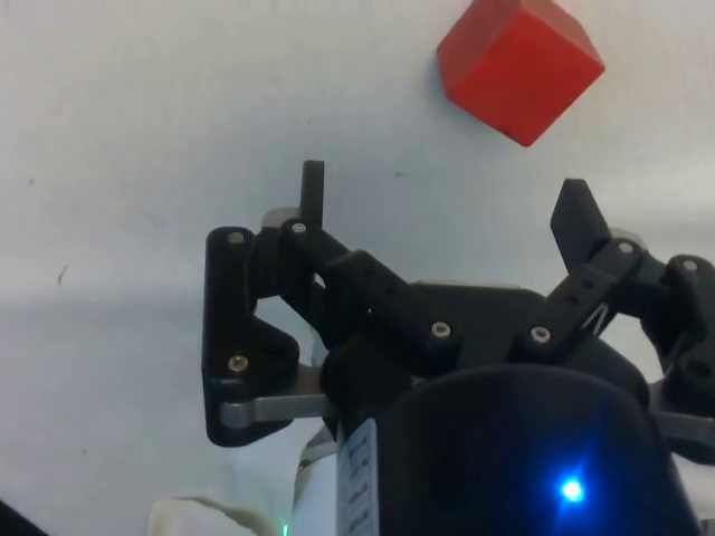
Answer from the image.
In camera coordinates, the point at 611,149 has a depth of 14.9 inches.
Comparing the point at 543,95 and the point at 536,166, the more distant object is the point at 536,166.
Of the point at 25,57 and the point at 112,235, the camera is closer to the point at 25,57.
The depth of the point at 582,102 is 14.1 inches.
